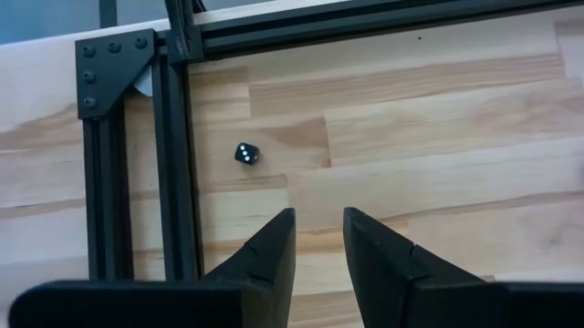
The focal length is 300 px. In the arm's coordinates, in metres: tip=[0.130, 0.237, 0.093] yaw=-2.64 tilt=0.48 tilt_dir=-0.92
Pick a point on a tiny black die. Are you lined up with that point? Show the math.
Tiny black die: at (246, 156)
Going straight down, the gripper lands at: (320, 211)
Error right in the picture ≈ -0.051 m
Error up in the picture ≈ 0.040 m
Picture right, in the arm's axes = (cos(yaw), sin(yaw)) = (cos(-2.64), sin(-2.64)) = (-0.877, -0.481)
Picture up, in the arm's axes = (-sin(yaw), cos(yaw)) = (0.481, -0.877)
Move = error right · picture right + error up · picture up = -0.051 · (-0.877, -0.481) + 0.040 · (0.481, -0.877) = (0.064, -0.011) m
Goal = tip + move = (0.130, 0.237) + (0.064, -0.011) = (0.194, 0.226) m
Length of the move = √(0.064² + (-0.011)²) = 0.065 m
Lined up (within 0.02 m)? 0.065 ≥ 0.02, so no
